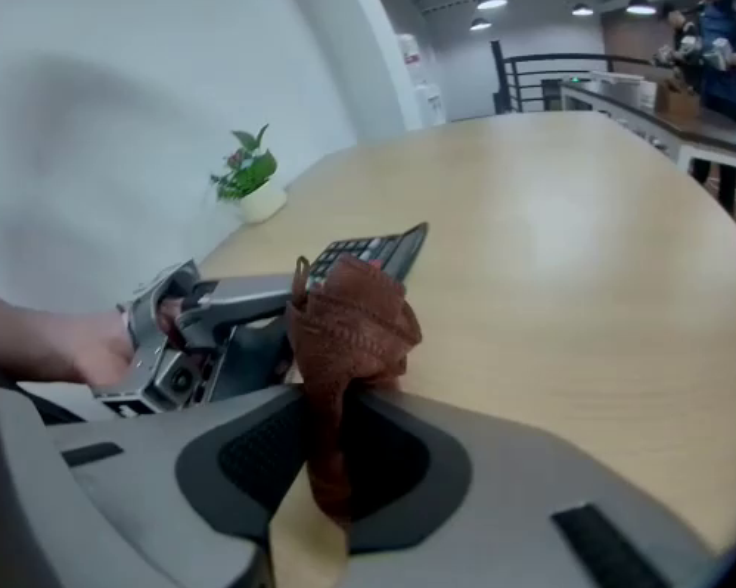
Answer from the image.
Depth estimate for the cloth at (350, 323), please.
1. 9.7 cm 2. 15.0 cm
1
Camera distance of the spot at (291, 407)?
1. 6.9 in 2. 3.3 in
2
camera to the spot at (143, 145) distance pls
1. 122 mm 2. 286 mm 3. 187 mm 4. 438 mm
2
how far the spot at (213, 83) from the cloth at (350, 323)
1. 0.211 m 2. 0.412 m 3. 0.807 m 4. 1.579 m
3
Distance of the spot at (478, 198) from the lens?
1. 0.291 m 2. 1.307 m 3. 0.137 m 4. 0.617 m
1
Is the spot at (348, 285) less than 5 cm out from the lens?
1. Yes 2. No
2
